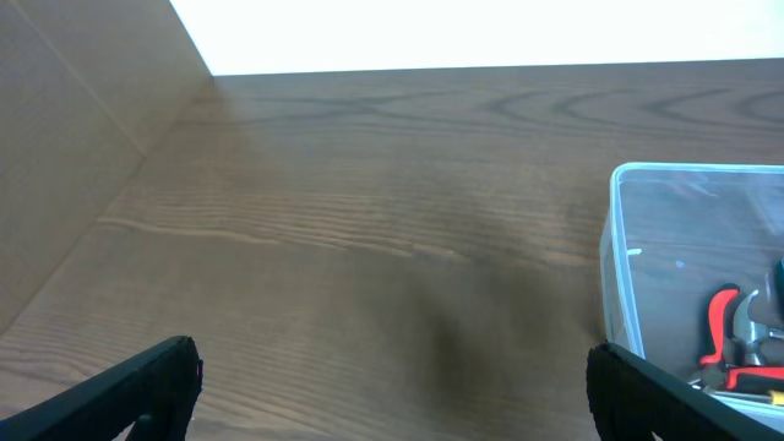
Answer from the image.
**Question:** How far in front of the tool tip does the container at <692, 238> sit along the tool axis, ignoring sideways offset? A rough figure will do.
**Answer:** Approximately 26 cm.

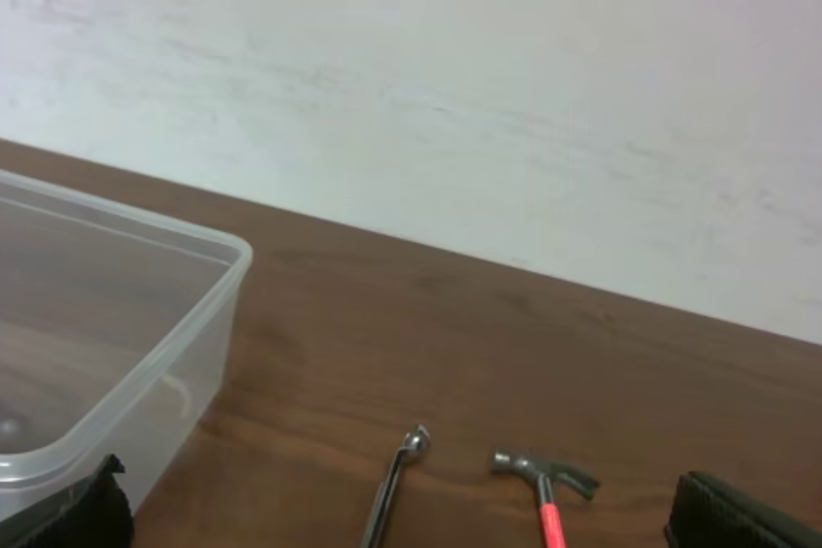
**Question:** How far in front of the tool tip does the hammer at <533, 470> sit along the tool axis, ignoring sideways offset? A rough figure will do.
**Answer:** Approximately 21 cm.

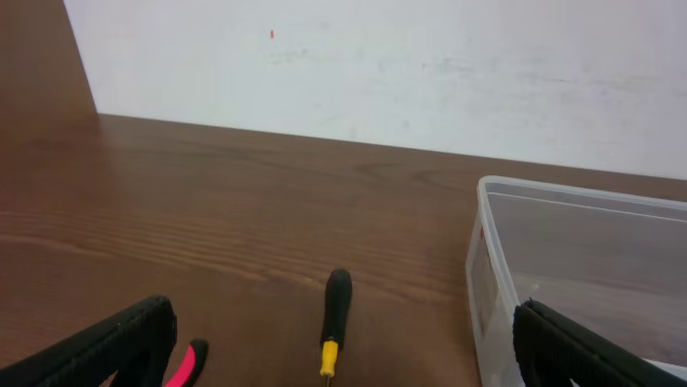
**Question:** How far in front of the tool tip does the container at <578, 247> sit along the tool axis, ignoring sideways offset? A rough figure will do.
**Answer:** Approximately 20 cm.

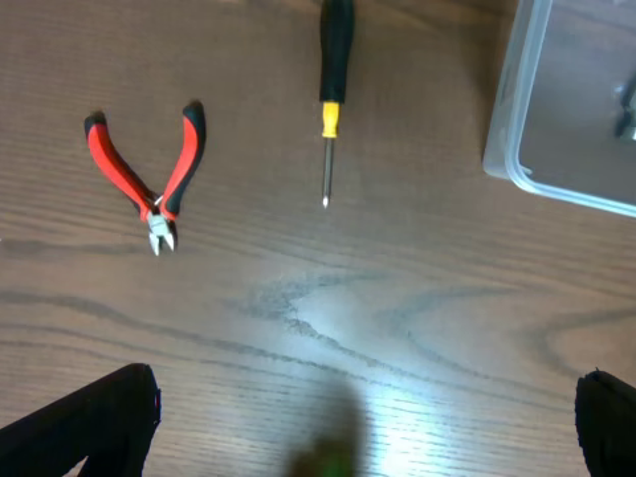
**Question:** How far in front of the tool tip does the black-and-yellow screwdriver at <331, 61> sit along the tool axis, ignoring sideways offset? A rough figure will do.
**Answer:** Approximately 25 cm.

